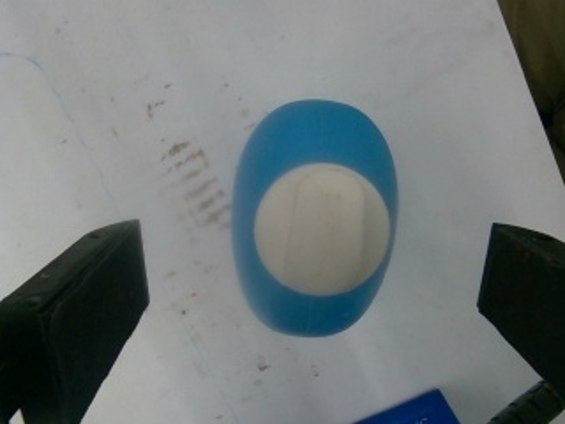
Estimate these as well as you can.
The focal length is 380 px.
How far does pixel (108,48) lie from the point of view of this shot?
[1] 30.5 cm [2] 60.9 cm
1
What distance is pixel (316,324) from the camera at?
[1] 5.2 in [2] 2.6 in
1
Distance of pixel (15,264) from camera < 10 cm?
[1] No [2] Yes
1
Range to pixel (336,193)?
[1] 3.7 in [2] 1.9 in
1
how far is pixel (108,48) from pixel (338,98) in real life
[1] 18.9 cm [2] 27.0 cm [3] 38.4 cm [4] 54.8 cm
1
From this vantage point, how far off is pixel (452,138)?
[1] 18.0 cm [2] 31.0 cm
2
